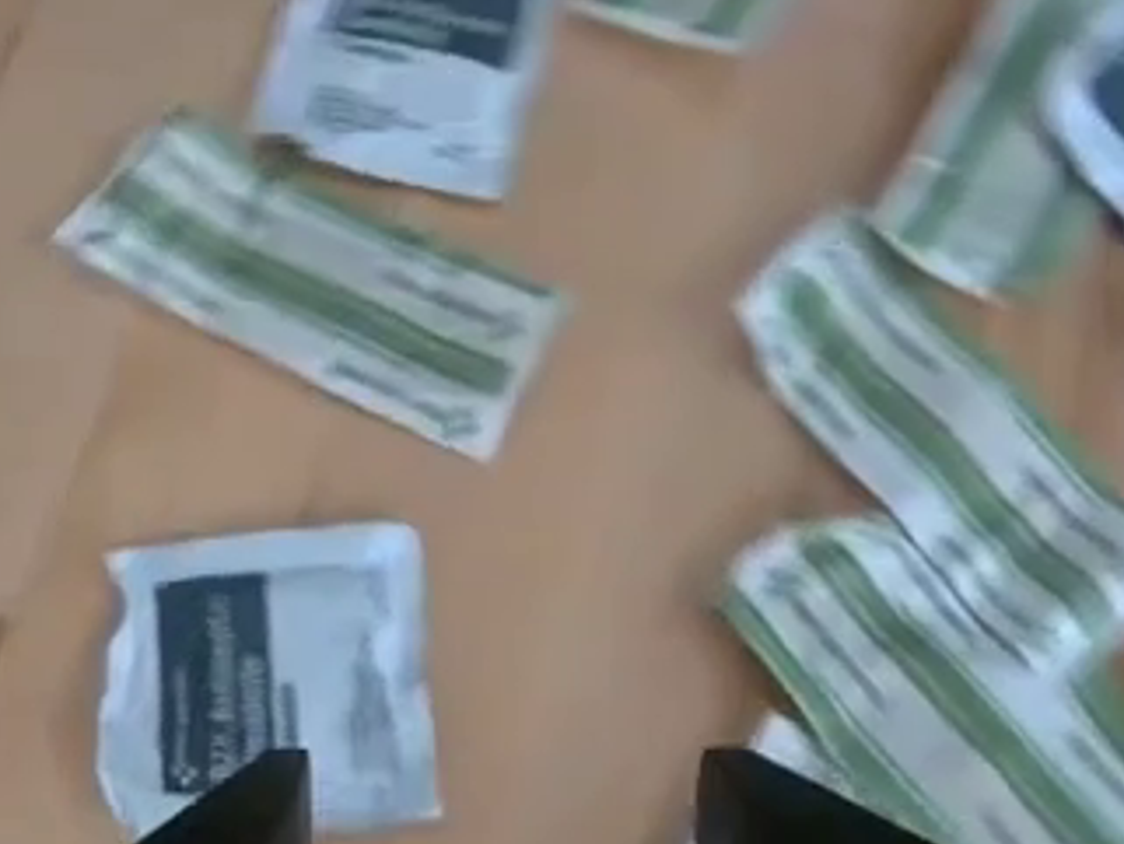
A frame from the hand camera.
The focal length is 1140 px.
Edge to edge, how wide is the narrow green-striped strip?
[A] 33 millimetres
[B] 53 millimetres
[A]
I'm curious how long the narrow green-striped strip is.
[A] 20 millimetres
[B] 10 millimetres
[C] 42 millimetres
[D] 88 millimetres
[D]
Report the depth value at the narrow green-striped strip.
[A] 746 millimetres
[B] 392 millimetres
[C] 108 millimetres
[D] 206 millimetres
[D]
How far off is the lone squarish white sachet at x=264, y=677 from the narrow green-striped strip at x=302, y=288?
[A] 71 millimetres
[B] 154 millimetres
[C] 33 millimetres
[A]
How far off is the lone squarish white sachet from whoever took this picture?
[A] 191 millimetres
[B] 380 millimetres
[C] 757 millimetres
[A]
